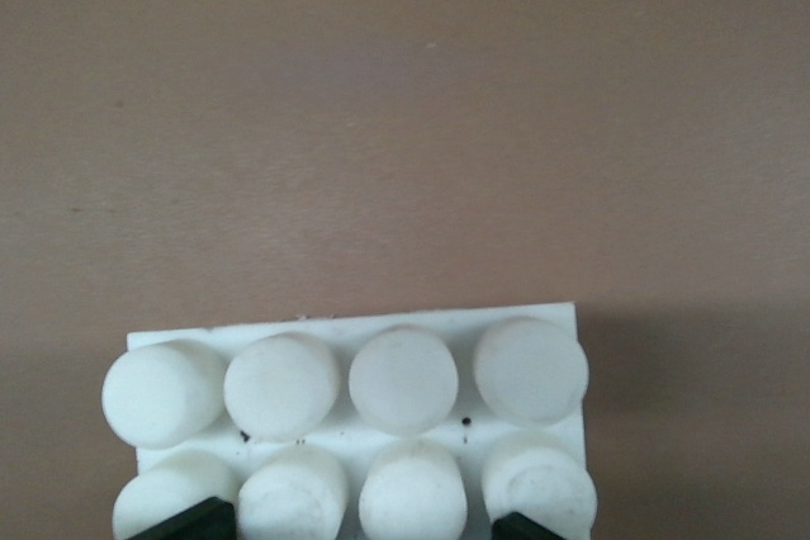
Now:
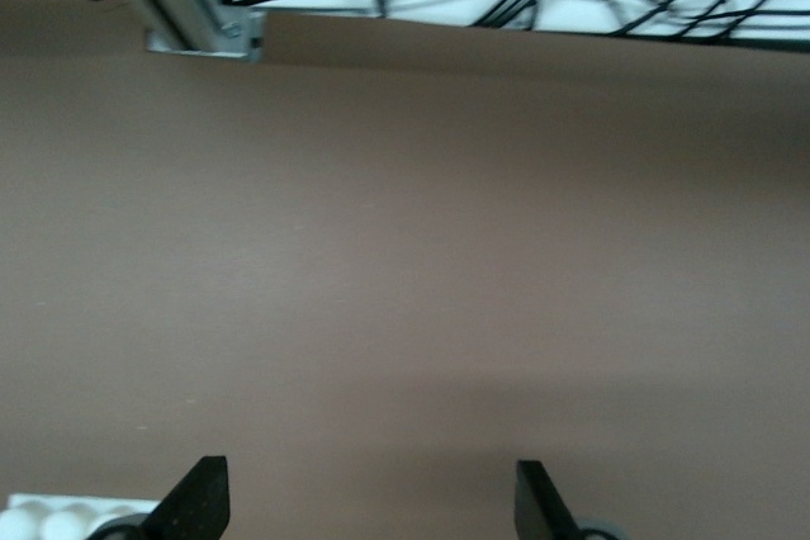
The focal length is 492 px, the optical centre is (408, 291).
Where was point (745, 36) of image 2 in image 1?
out of view
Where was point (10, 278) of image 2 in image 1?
out of view
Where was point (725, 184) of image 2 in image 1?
out of view
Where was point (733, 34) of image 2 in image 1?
out of view
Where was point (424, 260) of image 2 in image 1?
out of view
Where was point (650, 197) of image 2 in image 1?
out of view
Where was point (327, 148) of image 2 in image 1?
out of view
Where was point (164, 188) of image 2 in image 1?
out of view
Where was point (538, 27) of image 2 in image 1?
out of view
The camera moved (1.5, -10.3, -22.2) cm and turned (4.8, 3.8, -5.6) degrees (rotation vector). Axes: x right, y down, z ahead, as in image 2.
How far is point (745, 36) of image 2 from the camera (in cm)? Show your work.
Match in image 1: out of view, so can't triangulate
Estimated depth ≈ 40.3 cm
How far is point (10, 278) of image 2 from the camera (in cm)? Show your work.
Match in image 1: out of view, so can't triangulate
Estimated depth ≈ 36.9 cm
